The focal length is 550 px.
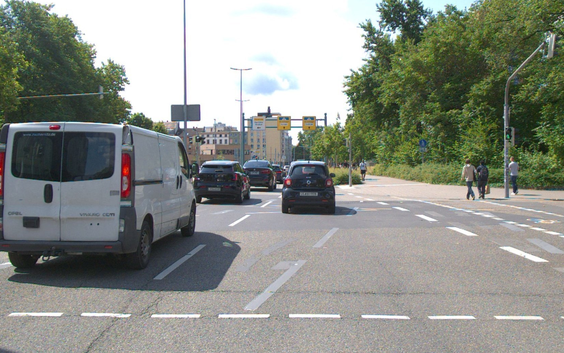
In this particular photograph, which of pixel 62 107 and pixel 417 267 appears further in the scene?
pixel 62 107

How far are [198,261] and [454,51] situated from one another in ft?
117

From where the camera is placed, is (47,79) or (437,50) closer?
(437,50)

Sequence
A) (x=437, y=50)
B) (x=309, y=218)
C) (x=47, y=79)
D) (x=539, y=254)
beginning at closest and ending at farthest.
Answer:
1. (x=539, y=254)
2. (x=309, y=218)
3. (x=437, y=50)
4. (x=47, y=79)

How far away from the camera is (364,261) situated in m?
8.53

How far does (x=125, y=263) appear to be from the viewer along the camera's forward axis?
7.07 metres

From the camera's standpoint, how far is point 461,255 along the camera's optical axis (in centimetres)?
921

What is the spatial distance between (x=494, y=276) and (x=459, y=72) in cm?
3571

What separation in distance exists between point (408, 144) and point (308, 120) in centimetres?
2403

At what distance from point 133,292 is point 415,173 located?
36919 mm

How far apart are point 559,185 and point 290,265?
25.7 meters

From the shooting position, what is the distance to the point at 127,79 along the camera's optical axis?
66842mm

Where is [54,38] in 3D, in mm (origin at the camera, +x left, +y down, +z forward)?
(22242, -12867, 53773)

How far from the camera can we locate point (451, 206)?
18344mm

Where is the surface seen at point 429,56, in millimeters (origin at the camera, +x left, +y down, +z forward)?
(-10526, -8162, 38595)

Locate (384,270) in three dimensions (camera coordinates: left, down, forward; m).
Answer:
(-1.47, 1.28, 7.85)

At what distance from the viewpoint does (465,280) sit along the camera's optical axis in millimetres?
7288

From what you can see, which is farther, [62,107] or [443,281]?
[62,107]

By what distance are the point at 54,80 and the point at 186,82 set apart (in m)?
25.0

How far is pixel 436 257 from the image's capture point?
890 cm

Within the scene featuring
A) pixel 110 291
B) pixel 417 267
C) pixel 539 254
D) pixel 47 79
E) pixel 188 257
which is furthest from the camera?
pixel 47 79

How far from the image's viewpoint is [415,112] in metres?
43.8

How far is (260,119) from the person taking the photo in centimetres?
7083
